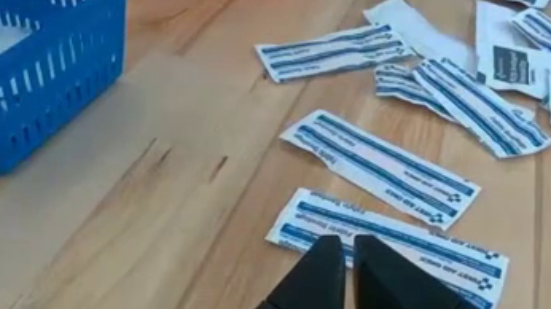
est. length of the blue-striped white packet at <403, 180> = 3.5 inches
the blue-striped white packet at <403, 180> camera distance = 9.1 inches
